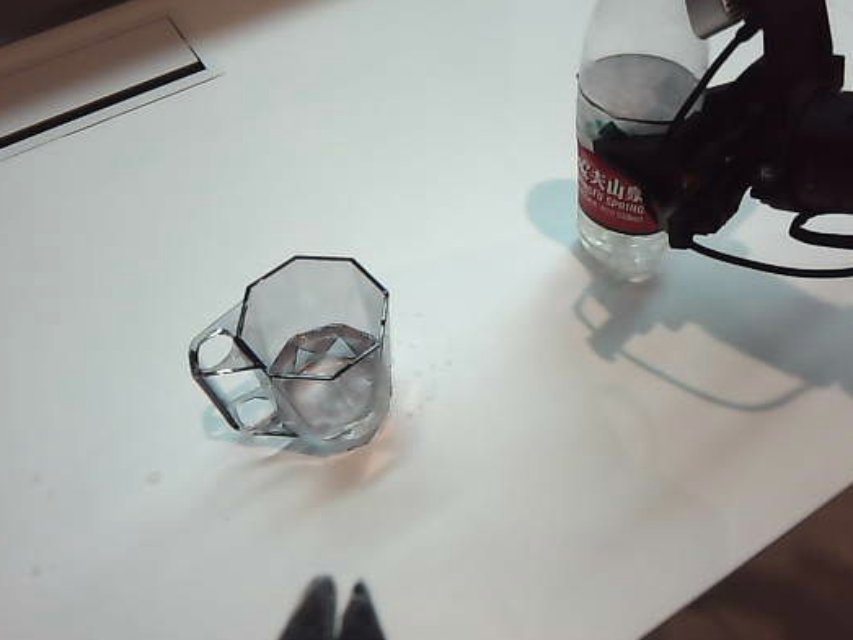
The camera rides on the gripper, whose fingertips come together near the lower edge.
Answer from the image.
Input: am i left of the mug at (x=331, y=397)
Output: no
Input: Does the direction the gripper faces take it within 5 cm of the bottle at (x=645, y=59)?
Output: no
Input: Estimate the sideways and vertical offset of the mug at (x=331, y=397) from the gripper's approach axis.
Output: left: 0.036 m / down: 0.149 m
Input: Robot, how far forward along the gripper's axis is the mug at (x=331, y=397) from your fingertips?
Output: 0.255 m
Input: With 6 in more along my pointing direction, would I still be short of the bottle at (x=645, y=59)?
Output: yes
